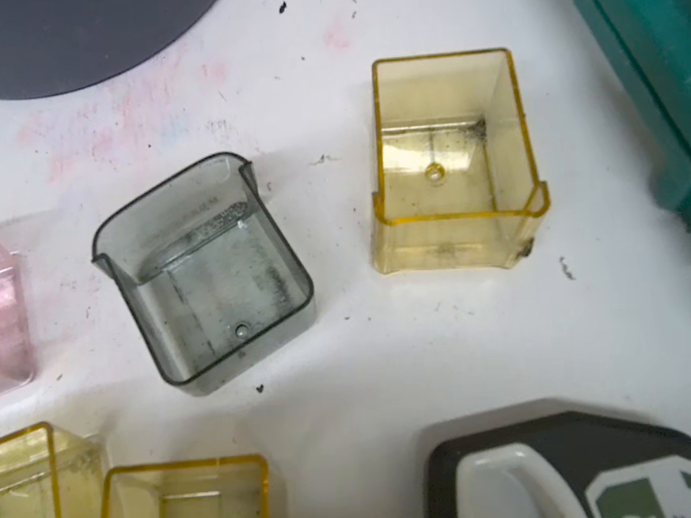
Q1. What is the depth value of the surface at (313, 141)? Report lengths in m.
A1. Its depth is about 0.208 m.

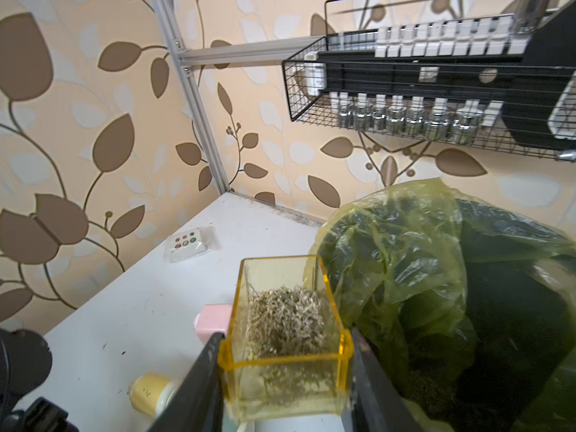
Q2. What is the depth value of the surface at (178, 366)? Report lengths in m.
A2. Its depth is about 0.469 m.

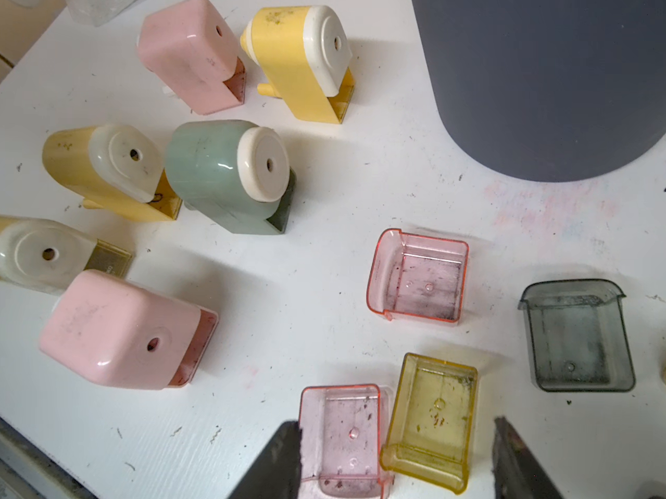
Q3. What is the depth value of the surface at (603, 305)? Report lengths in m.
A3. Its depth is about 0.188 m.

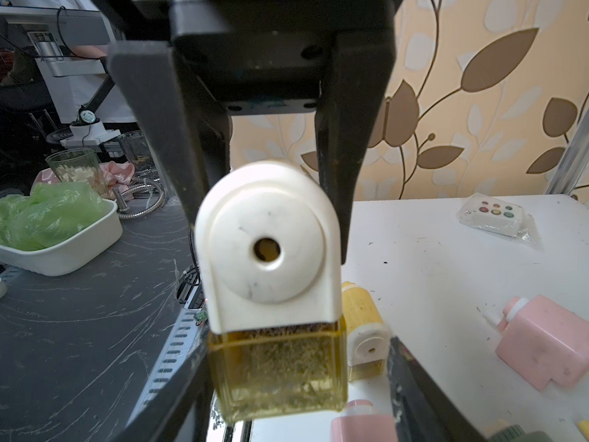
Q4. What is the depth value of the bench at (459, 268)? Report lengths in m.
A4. Its depth is about 0.424 m.

